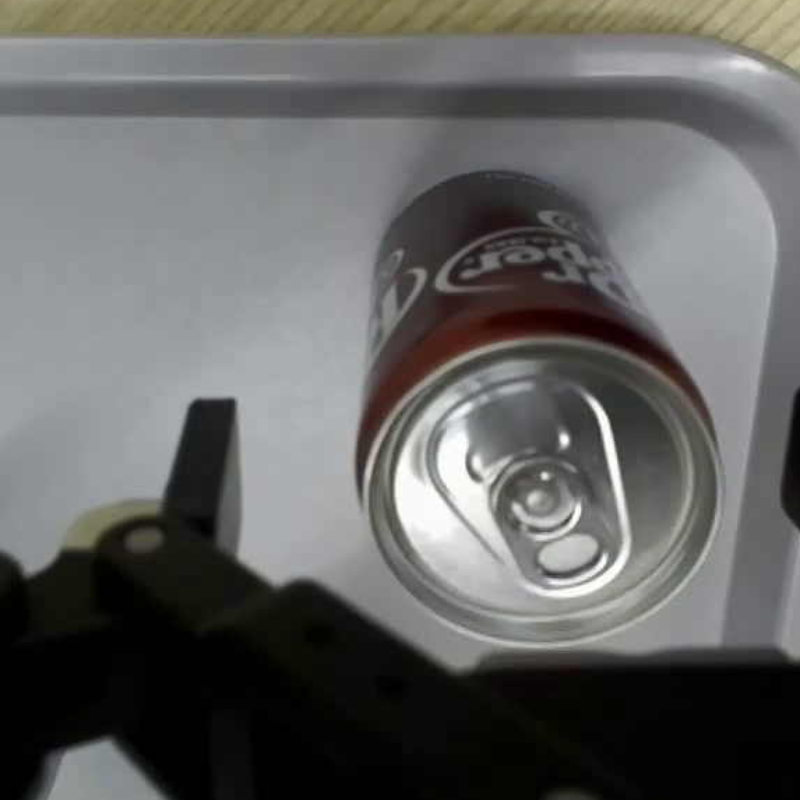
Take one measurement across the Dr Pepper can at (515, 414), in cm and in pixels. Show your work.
True span ≈ 5.5 cm
Edge pixels: (364, 509), (657, 327)
Span in pixels = sqrt((657 - 364)^2 + (509 - 327)^2) = 345 px
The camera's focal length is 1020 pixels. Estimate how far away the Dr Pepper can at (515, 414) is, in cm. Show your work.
Depth = focal length * true span / span in pixels = 1020 * 5.5 / 345 = 16.3 cm
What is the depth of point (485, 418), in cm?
15.9
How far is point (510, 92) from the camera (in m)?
0.241
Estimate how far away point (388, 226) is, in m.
0.256
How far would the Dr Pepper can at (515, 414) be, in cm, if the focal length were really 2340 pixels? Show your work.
Depth = focal length * true span / span in pixels = 2340 * 5.5 / 345 = 37.3 cm
